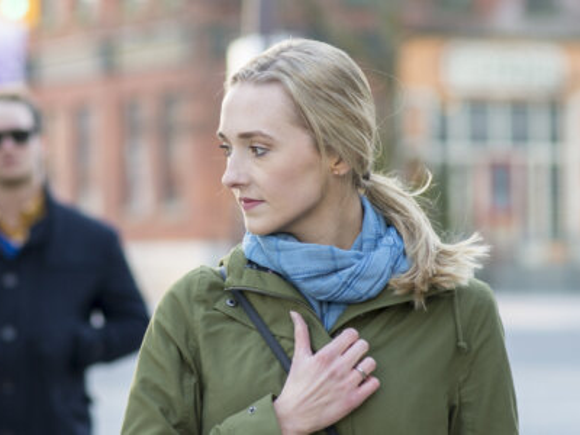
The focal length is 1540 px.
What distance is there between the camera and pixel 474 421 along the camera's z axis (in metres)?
2.80

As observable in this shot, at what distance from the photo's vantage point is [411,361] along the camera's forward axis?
275cm

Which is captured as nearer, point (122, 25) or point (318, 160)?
point (318, 160)

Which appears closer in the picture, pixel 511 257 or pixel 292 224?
pixel 292 224

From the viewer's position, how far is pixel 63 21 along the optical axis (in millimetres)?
38225

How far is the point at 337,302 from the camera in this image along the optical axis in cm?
277

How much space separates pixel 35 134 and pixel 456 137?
30857 mm

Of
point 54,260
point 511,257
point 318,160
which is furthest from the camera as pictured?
point 511,257

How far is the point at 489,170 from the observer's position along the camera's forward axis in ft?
118

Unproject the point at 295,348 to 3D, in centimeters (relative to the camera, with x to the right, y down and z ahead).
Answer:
(1, 23, 274)

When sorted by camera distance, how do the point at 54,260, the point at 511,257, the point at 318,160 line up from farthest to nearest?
the point at 511,257 → the point at 54,260 → the point at 318,160

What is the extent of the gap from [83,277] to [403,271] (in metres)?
2.58

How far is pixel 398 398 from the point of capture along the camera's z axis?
2.73m

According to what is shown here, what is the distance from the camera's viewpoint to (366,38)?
3479cm

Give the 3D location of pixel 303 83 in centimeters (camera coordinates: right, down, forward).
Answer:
(2, -24, 271)

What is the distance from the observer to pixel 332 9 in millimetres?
35062

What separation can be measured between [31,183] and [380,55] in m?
22.1

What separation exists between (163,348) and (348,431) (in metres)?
0.36

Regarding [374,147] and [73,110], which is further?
[73,110]

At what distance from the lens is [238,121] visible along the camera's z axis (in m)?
2.73

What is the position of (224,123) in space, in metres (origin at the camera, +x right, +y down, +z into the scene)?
(-0.12, -0.17, 2.76)

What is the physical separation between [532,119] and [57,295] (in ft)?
105

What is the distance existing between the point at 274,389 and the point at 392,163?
18.8m
